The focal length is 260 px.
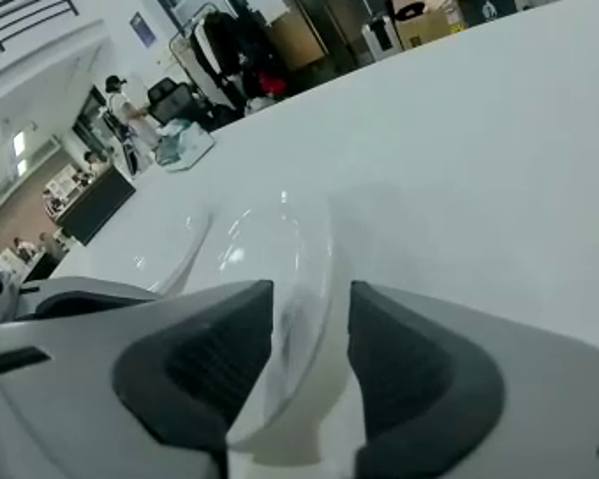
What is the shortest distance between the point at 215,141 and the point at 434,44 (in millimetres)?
465

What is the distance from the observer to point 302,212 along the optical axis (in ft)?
0.71

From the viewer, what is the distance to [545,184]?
10.8cm

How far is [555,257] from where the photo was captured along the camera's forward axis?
0.09m

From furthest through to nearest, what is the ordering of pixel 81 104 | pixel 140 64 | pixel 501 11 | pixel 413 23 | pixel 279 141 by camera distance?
pixel 81 104
pixel 140 64
pixel 413 23
pixel 501 11
pixel 279 141

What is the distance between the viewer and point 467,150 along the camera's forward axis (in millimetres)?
153

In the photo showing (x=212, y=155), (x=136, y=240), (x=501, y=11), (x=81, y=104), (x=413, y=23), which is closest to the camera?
(x=136, y=240)

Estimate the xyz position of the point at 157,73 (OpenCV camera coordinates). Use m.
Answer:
(-2.075, -2.191, 3.006)

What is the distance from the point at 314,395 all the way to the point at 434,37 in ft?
6.81

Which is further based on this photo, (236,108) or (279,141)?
(236,108)

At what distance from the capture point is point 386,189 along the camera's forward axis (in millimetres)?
178

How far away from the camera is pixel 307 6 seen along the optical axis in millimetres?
2033

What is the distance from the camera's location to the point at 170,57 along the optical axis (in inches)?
107.78

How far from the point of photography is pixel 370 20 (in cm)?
151.6

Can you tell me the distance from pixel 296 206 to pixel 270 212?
0.098 ft

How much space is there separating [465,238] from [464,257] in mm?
11

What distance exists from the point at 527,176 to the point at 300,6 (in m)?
3.05

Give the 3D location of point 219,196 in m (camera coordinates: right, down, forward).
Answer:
(-0.102, -0.051, 0.330)

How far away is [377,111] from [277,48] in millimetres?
3149

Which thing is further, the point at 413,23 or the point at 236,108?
the point at 236,108

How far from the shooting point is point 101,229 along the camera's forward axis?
61.6 cm

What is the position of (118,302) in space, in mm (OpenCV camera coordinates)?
(-118, 47, 166)

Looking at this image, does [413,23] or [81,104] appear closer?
[413,23]
